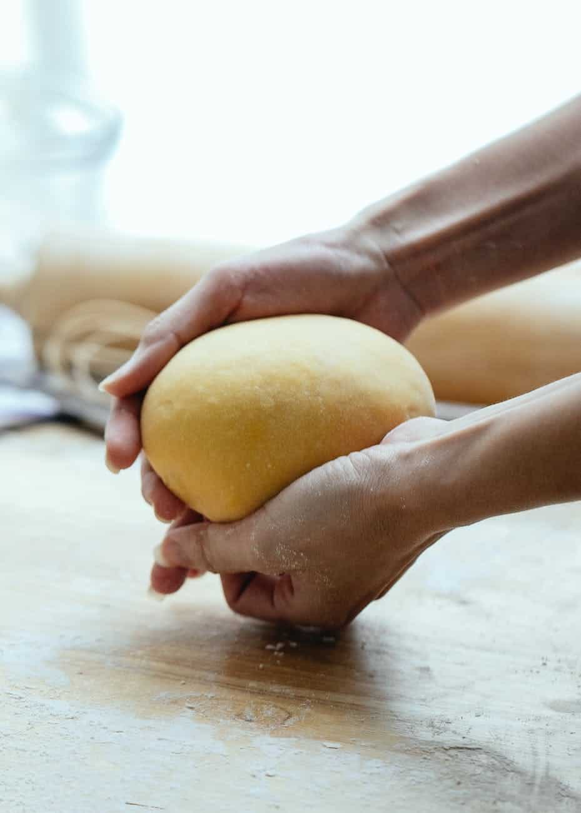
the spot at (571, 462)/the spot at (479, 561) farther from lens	the spot at (479, 561)
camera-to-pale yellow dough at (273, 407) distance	0.64 m
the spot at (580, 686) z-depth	0.63 m
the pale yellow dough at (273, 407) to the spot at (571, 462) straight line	0.15 m
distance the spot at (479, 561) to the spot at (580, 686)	0.16 m
